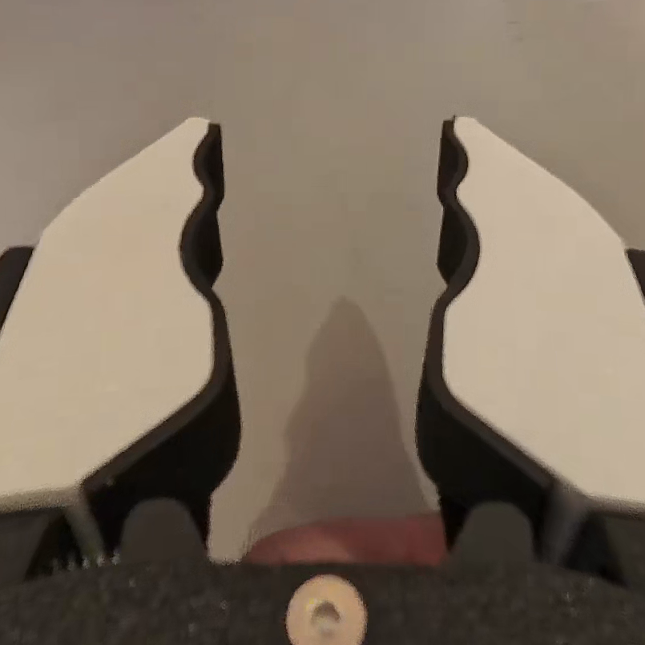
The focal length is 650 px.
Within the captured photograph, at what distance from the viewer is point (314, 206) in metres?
0.221

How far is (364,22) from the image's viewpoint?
264mm

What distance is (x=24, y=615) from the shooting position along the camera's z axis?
0.185ft

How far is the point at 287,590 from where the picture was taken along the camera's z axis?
58 mm

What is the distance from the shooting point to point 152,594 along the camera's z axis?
57 mm

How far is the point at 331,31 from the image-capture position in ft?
0.866

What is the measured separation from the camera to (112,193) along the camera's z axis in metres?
0.101
